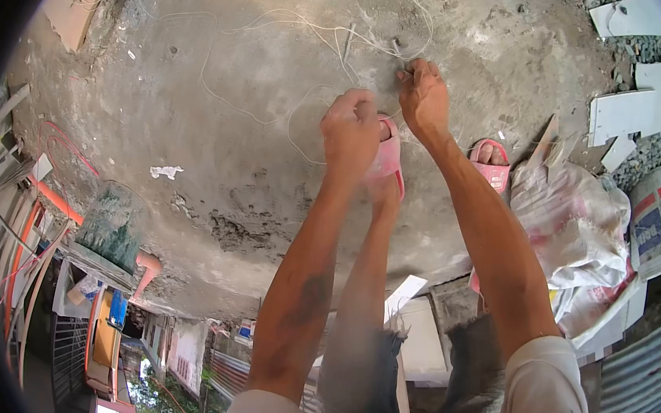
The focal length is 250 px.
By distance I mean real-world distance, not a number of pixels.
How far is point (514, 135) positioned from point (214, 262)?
1.323m

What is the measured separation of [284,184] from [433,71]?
0.436m

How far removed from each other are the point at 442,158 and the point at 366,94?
13.2 centimetres

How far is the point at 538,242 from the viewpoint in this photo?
0.460m

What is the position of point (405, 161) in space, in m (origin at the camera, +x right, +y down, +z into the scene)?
(0.164, -0.100, 0.518)

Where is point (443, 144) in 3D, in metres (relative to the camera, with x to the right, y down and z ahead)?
(0.135, -0.076, 0.270)

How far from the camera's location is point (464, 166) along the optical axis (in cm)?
24.9

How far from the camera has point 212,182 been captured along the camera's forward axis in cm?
62.8

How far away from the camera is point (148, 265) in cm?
117.2

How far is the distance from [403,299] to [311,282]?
0.873 meters

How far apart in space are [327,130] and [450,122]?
0.287m

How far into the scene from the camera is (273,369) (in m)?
0.206

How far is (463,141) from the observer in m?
0.447

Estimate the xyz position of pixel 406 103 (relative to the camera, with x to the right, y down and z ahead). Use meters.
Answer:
(0.102, -0.144, 0.310)

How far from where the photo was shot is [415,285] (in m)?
0.935

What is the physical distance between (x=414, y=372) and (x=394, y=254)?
105.7 cm

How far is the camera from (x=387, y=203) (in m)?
0.480

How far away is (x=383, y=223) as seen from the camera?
0.466 m
